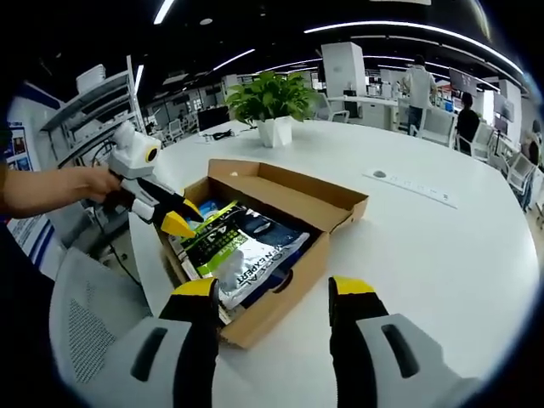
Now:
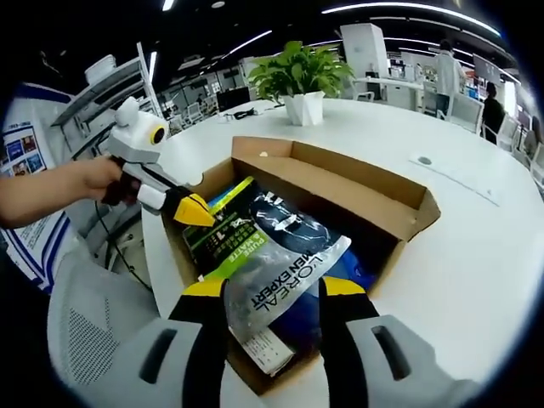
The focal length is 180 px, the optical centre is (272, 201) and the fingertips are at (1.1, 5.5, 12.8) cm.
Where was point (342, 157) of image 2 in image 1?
[299, 175]
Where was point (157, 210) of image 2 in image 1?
[148, 220]
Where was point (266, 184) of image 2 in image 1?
[236, 198]
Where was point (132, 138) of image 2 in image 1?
[131, 159]
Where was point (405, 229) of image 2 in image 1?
[330, 224]
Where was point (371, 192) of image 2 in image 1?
[318, 202]
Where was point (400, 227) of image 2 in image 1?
[327, 222]
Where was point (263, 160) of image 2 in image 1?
[233, 178]
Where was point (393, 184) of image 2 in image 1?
[336, 193]
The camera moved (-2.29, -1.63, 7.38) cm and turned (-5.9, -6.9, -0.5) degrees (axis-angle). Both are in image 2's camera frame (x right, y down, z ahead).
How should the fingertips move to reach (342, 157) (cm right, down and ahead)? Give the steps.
In image 1: (299, 175)
Lens distortion: too large to triangulate
Depth ≈ 30.6 cm
Right of the camera ≈ 12.9 cm
Down from the camera ≈ -8.0 cm
From the fingertips = (right, down, depth) − fingertips = (12.9, -8.0, 30.6) − (1.1, 5.5, 12.8) = (11.8, -13.5, 17.8) cm
Between the fingers? no
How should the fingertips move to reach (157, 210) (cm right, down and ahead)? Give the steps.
In image 1: (148, 220)
Lens distortion: too large to triangulate
Depth ≈ 17.5 cm
Right of the camera ≈ -13.2 cm
Down from the camera ≈ 1.1 cm
From the fingertips = (right, down, depth) − fingertips = (-13.2, 1.1, 17.5) − (1.1, 5.5, 12.8) = (-14.3, -4.4, 4.7) cm
Between the fingers? no
